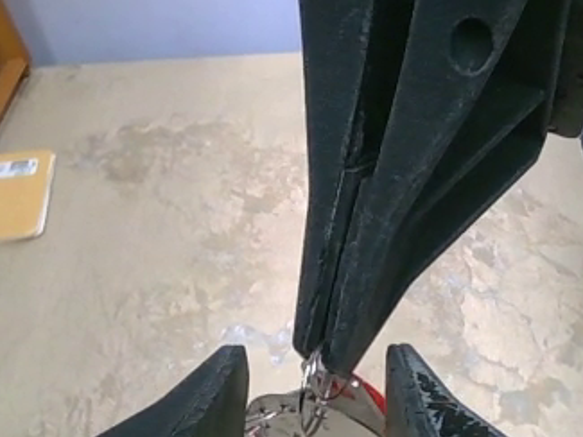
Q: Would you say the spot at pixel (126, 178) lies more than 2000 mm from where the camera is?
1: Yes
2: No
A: 2
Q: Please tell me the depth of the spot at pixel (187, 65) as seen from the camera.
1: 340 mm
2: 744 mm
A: 2
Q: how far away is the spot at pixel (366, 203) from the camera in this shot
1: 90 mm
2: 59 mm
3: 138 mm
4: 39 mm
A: 3
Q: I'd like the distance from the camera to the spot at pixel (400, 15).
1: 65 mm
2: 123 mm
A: 2
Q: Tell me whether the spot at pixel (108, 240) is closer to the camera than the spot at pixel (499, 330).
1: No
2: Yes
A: 1
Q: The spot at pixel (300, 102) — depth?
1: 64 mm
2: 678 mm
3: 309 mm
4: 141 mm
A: 2
